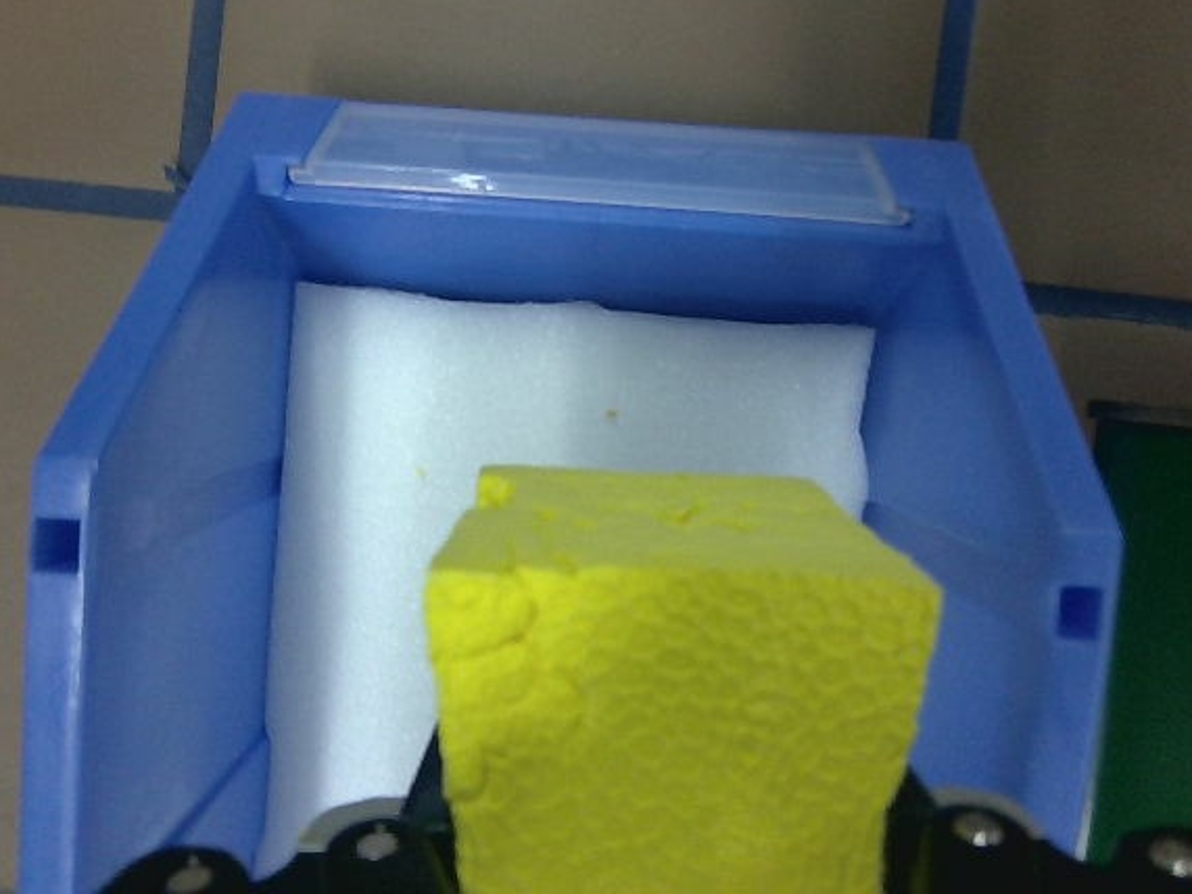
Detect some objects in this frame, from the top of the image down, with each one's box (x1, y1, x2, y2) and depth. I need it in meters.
blue plastic bin: [21, 96, 1121, 892], 0.205 m
white foam sheet: [257, 284, 875, 873], 0.281 m

